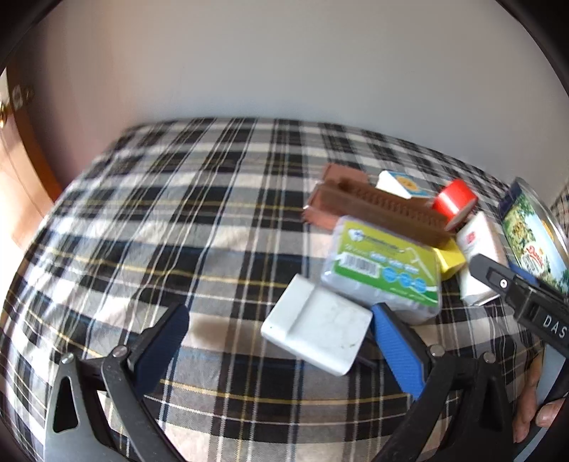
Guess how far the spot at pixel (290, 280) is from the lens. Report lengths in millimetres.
133
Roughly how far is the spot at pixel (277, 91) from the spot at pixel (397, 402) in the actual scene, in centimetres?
37.9
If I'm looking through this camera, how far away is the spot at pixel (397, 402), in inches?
3.3
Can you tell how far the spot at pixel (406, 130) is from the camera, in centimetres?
29.2
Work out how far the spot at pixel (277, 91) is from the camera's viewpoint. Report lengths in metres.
0.272
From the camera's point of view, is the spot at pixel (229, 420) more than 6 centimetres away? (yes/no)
Yes
